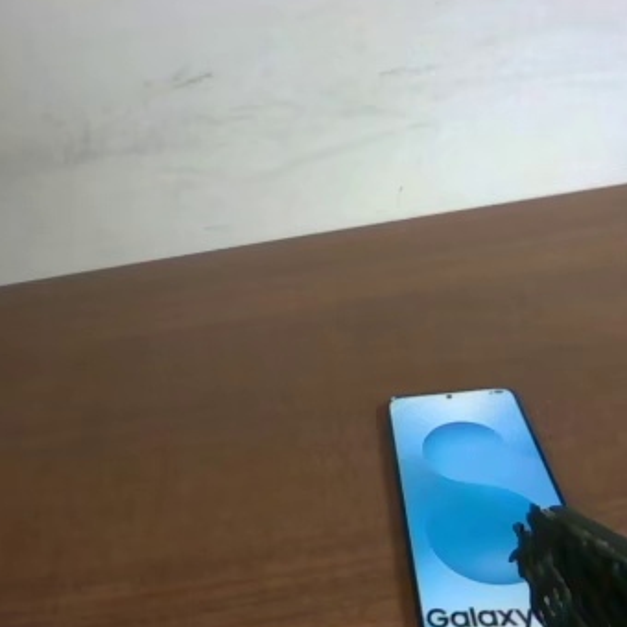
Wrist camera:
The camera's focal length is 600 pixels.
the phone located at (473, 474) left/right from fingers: right by 4 in
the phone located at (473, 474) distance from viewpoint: 12 in
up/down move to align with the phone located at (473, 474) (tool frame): down by 5 in
